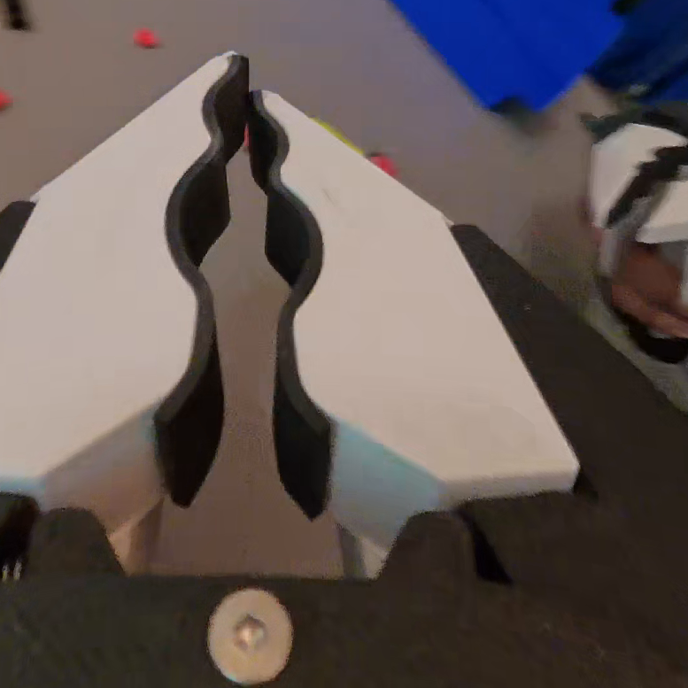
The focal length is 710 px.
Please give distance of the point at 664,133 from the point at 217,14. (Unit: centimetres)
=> Approximately 21.5 centimetres.
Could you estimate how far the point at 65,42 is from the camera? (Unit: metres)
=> The depth is 0.250 metres.
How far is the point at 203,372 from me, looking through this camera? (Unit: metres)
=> About 0.076 metres.
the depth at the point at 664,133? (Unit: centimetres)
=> That's 32.3 centimetres.
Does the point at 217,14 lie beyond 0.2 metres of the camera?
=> yep
